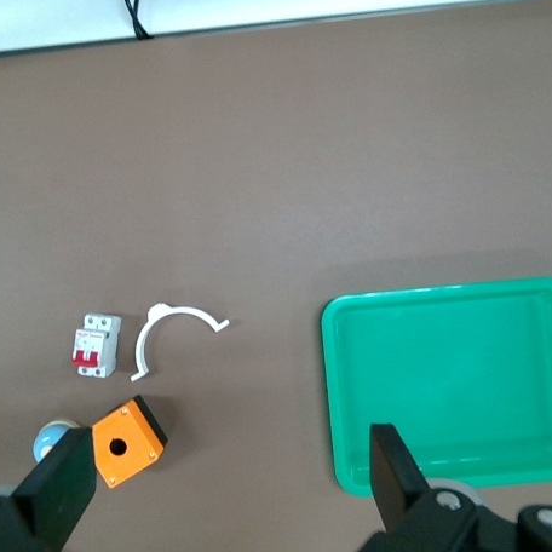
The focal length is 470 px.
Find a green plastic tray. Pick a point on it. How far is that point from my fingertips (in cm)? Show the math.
Where the fingertips would meet: pixel (232, 434), depth ≈ 16.4 cm
Green plastic tray: pixel (471, 364), depth ≈ 62.8 cm
Ahead = object depth - fingertip depth = 62.8 - 16.4 = 46.4 cm
Right of the fingertips ≈ 29.1 cm
Down from the fingertips ≈ 7.7 cm
Distance = √(ahead² + right² + down²) = √(46.4² + 29.1² + 7.7²) = 55.3 cm
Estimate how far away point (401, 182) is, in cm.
63.8
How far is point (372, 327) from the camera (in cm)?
63.1
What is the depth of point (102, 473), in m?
0.580
